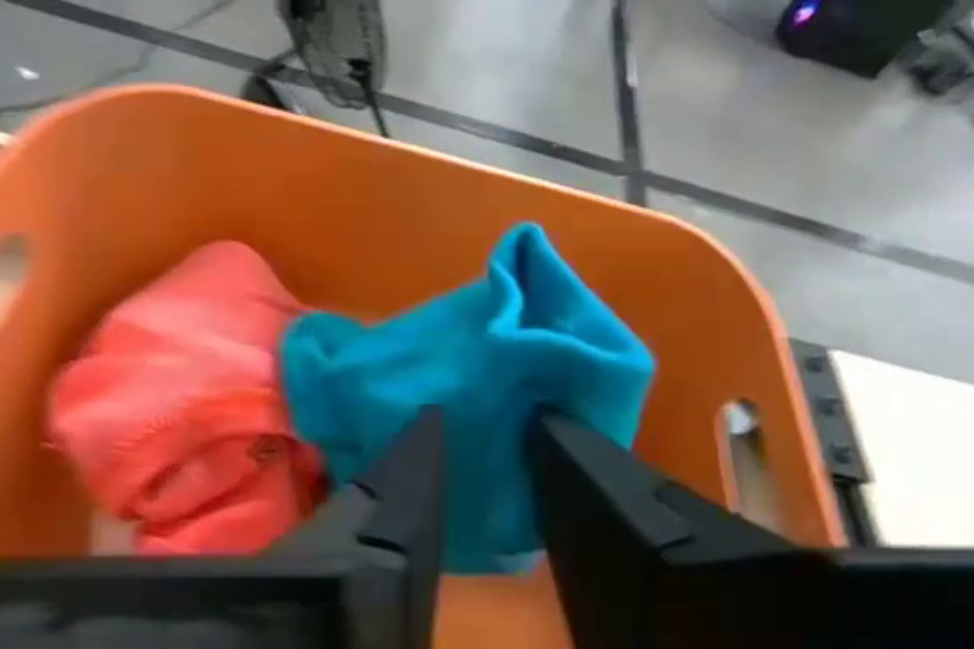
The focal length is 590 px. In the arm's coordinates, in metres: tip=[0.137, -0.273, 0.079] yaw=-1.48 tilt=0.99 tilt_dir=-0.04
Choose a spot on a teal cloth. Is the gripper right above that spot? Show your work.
Teal cloth: at (475, 406)
Going straight down, the gripper lands at: (496, 425)
Offset right in the image ~ -0.006 m
Offset up in the image ~ 0.000 m
Image right, in the arm's axes = (cos(yaw), sin(yaw)) = (cos(-1.48), sin(-1.48)) = (0.091, -0.996)
Image up, in the arm's axes = (-sin(yaw), cos(yaw)) = (0.996, 0.091)
Move = offset right * image right + offset up * image up = -0.006 * (0.091, -0.996) + 0.000 * (0.996, 0.091) = (-0.001, 0.006) m
New position = tip + move = (0.137, -0.273) + (-0.001, 0.006) = (0.136, -0.267) m
Distance to move = sqrt((-0.001)**2 + 0.006**2) = 0.006 m
Lined up (within 0.02 m)? 0.006 < 0.02, so yes
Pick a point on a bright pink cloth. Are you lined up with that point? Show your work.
Bright pink cloth: at (174, 424)
Going straight down, the gripper lands at: (496, 425)
Offset right in the image ~ -0.068 m
Offset up in the image ~ 0.014 m
Image right, in the arm's axes = (cos(yaw), sin(yaw)) = (cos(-1.48), sin(-1.48)) = (0.091, -0.996)
Image up, in the arm's axes = (-sin(yaw), cos(yaw)) = (0.996, 0.091)
Move = offset right * image right + offset up * image up = -0.068 * (0.091, -0.996) + 0.014 * (0.996, 0.091) = (0.008, 0.069) m
New position = tip + move = (0.137, -0.273) + (0.008, 0.069) = (0.145, -0.204) m
Distance to move = sqrt(0.008**2 + 0.069**2) = 0.069 m
Lined up (within 0.02 m)? 0.069 >= 0.02, so no
